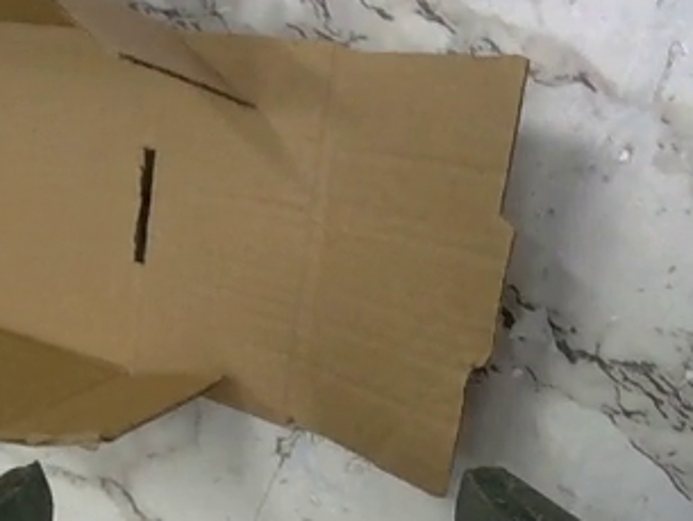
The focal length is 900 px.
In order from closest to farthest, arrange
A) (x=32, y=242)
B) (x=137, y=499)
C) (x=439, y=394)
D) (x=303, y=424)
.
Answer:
(x=439, y=394) < (x=303, y=424) < (x=137, y=499) < (x=32, y=242)

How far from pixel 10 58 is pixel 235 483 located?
140 millimetres

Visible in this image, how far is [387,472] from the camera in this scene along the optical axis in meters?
0.190

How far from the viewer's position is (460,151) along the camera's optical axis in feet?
0.586

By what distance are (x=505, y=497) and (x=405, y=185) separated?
0.079 meters

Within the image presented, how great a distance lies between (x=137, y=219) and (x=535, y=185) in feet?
0.340

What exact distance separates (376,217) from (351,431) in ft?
0.155

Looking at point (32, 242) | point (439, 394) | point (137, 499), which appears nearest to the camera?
point (439, 394)

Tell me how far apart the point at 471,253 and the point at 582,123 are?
40 millimetres

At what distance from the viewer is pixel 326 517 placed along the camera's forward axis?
0.209m

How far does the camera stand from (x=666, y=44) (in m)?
0.187

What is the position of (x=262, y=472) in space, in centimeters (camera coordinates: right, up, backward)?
(-2.1, -5.3, -21.9)

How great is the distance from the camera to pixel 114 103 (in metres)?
0.241

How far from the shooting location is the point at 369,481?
0.673 feet

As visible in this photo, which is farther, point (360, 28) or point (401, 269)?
point (360, 28)

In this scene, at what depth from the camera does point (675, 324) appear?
0.587ft

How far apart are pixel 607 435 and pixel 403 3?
108 millimetres

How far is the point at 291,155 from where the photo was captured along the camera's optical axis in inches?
8.17

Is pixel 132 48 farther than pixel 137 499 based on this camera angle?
No

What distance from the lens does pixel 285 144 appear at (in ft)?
0.684

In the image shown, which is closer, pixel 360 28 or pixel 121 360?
pixel 360 28

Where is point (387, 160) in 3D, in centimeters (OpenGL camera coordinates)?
(0.8, 2.0, -19.1)

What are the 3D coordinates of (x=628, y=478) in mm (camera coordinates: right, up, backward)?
(56, -44, -179)
